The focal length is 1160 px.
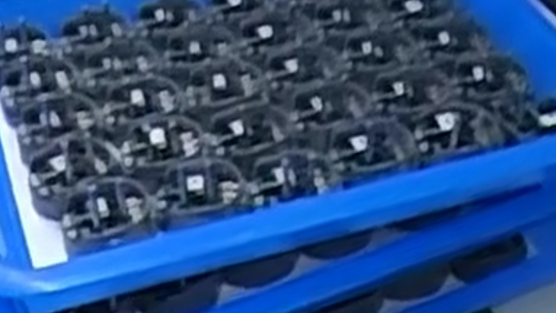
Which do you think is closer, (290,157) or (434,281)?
(290,157)

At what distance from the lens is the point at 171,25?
43.9 centimetres

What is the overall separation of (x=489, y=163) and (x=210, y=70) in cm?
11.3

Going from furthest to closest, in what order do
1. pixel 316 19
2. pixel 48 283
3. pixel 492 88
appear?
pixel 316 19
pixel 492 88
pixel 48 283

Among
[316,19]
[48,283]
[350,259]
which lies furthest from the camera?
[316,19]

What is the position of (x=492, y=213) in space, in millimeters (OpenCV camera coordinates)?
(69, 18, 372)

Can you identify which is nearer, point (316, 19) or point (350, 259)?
point (350, 259)

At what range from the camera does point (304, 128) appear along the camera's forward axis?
0.382 meters

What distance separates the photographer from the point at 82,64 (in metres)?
0.421

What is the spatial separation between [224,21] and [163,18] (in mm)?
25

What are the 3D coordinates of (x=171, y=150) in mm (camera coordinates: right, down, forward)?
(-35, -2, 376)

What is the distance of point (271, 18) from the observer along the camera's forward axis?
43.7 cm

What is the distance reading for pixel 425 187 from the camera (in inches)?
13.54

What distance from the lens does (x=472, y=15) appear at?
1.408 feet

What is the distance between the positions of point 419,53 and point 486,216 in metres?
0.074

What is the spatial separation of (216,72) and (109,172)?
6.6cm

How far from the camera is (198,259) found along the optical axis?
0.329 meters

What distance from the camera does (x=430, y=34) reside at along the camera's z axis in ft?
1.402

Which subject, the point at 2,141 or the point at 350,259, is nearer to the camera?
the point at 350,259

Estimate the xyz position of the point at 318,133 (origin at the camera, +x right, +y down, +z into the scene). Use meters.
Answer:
(0.013, -0.008, 0.381)

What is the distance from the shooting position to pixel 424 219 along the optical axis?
36.3 cm

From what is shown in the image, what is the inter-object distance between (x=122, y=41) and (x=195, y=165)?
0.080 m

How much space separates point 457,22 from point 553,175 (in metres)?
0.085
